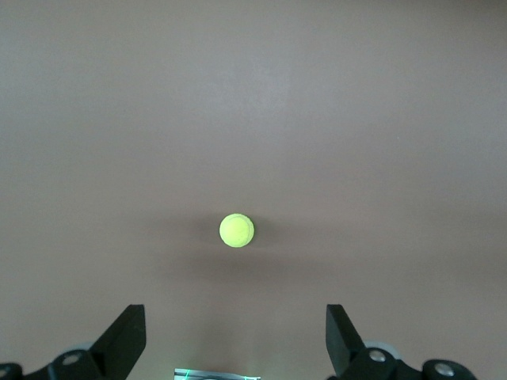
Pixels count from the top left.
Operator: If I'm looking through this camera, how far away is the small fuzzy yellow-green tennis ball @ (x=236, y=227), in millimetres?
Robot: 571 millimetres
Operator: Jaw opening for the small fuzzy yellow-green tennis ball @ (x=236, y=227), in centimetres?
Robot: 6.4 centimetres
